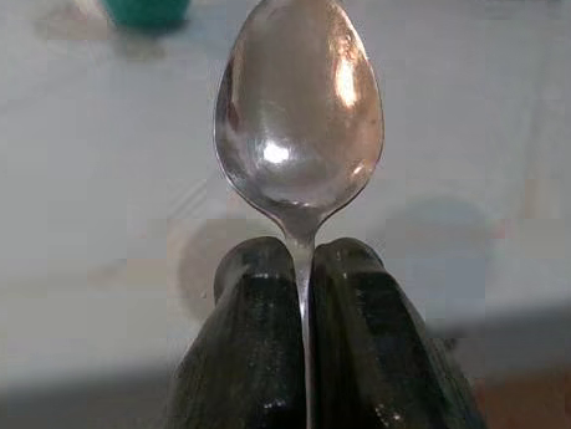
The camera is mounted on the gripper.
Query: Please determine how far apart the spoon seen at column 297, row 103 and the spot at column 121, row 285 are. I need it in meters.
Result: Around 0.074 m
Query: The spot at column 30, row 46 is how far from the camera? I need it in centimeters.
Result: Around 27.9 cm
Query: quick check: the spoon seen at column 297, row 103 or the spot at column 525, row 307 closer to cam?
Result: The spoon seen at column 297, row 103
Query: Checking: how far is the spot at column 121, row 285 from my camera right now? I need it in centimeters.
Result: Around 14.5 cm
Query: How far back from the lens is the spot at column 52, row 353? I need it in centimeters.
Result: Around 12.4 cm
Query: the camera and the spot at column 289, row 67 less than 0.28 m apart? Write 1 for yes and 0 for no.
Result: 1
